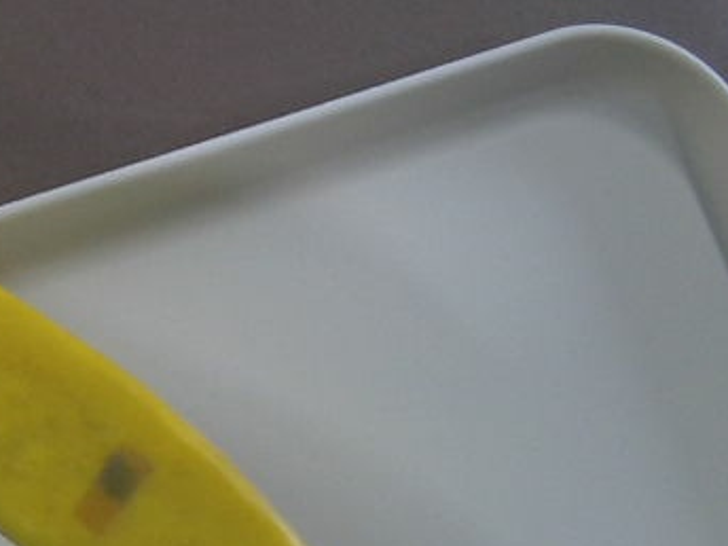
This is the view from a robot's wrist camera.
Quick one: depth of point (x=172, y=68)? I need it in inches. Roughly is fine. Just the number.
8
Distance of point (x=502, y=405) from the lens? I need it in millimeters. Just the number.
210
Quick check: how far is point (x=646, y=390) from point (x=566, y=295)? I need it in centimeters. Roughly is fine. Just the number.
3
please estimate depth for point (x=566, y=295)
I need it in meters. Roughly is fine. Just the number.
0.22
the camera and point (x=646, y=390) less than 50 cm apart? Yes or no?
Yes.
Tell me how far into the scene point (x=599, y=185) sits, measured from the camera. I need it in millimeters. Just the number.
224
